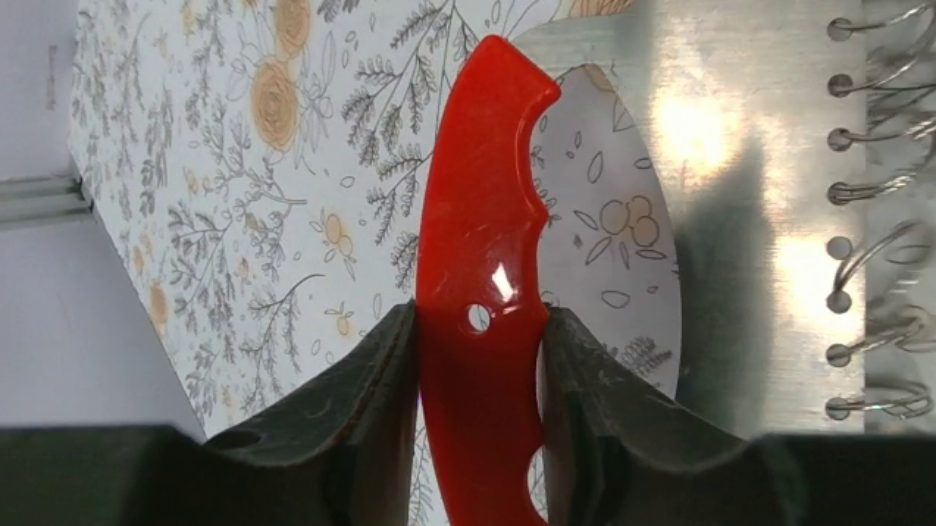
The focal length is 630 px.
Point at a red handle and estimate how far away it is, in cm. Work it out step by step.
Pixel: (484, 216)
Endpoints: (417, 309), (545, 312)
Size in pixels = √((545 - 417)² + (312 - 309)²) = 128 px
True size ≈ 2.7 cm
Distance from the camera = focal length · true size / size in pixels = 630 · 2.7 / 128 = 13.3 cm
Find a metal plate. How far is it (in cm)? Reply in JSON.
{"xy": [717, 55], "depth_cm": 13.8}
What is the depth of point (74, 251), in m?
0.56
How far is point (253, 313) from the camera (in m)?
0.33
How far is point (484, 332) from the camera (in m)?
0.13
